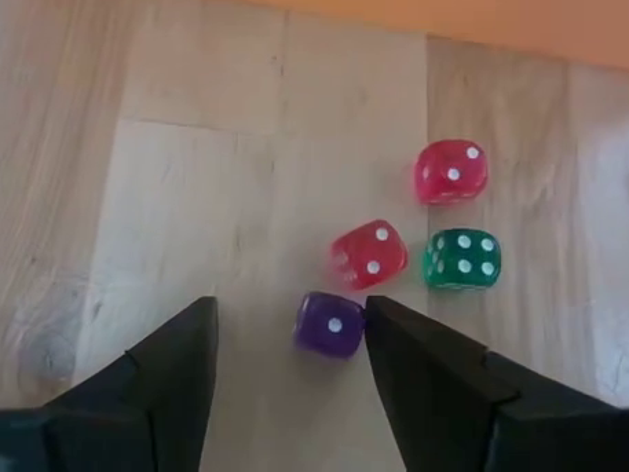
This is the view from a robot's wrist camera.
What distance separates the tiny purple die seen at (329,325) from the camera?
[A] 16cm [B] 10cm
B
